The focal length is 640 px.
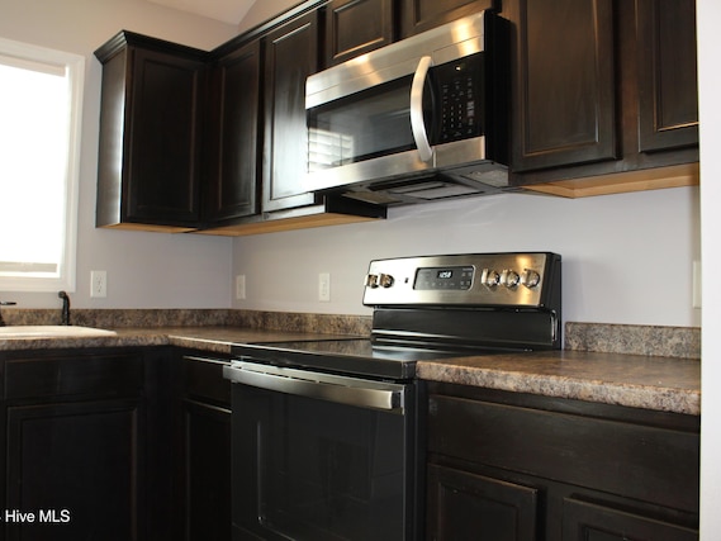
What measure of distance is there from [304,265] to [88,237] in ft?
3.24

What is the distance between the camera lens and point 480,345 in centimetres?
190

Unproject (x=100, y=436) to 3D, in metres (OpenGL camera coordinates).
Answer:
(-0.91, -0.58, -2.25)

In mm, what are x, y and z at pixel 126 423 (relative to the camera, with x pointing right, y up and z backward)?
(-845, -553, -2304)

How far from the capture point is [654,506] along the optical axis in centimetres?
105

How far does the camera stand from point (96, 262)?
2.89 meters

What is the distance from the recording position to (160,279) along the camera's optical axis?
10.1 ft

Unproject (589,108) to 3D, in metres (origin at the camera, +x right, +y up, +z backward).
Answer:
(0.54, 0.38, -1.50)

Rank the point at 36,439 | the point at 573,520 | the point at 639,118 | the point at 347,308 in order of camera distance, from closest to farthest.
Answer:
the point at 573,520
the point at 639,118
the point at 36,439
the point at 347,308

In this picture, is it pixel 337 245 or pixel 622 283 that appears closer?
pixel 622 283

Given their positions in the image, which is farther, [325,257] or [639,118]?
[325,257]

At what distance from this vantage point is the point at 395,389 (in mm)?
1428

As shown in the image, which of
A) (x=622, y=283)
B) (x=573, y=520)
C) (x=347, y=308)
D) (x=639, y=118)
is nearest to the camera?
(x=573, y=520)

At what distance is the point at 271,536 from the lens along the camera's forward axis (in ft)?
5.92

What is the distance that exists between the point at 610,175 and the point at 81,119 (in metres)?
2.34

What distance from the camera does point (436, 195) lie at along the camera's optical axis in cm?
213

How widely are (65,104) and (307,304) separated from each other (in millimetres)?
1404

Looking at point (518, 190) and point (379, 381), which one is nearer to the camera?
point (379, 381)

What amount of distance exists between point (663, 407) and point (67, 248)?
2.53 m

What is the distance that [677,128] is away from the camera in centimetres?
135

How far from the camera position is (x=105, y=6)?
2.94 metres

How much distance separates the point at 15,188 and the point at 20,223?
0.15 m

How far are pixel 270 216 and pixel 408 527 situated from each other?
1407 mm
